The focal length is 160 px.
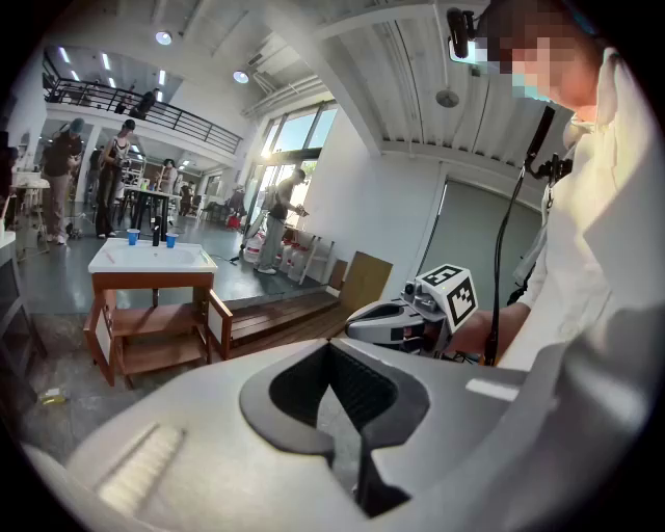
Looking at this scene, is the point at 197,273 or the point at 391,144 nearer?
the point at 197,273

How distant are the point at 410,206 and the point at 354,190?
0.960 meters

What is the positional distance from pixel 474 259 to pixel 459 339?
241.0 cm

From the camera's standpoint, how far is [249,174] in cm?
474.4

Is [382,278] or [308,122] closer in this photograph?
[382,278]

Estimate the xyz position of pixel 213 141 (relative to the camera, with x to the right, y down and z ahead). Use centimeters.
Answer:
(-409.4, -430.3, 396.2)

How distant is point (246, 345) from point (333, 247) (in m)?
1.846

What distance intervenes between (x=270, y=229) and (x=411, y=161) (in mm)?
2367

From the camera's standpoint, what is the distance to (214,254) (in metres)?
2.193

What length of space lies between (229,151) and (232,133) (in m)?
0.713

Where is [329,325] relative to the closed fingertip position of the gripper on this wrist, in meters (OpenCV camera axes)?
(0.003, 0.709, 1.704)

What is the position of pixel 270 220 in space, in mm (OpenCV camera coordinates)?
(-774, -559, 1976)

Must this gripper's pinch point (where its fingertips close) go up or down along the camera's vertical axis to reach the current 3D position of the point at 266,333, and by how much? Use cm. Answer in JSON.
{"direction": "down", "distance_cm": 57.6}

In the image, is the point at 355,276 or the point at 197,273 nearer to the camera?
the point at 197,273

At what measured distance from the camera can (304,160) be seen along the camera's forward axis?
352.9cm

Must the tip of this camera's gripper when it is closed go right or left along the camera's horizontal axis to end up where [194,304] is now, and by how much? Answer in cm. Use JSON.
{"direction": "left", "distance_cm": 89.9}

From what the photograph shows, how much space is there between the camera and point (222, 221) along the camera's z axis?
4.670 metres

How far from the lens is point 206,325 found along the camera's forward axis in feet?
2.404

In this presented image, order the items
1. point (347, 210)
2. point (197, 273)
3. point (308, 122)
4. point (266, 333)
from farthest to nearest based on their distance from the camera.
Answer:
point (308, 122) > point (347, 210) > point (266, 333) > point (197, 273)

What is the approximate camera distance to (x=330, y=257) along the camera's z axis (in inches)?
101.13

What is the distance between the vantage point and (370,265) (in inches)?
93.57

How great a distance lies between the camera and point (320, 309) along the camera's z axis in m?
1.955

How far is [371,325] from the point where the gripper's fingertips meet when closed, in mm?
88

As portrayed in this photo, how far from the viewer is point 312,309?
6.154 ft

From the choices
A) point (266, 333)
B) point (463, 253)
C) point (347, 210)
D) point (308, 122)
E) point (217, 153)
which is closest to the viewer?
point (266, 333)

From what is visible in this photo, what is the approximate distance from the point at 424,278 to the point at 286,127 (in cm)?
597.2

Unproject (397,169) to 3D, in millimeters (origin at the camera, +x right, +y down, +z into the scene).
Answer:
(1080, -1470, 2150)
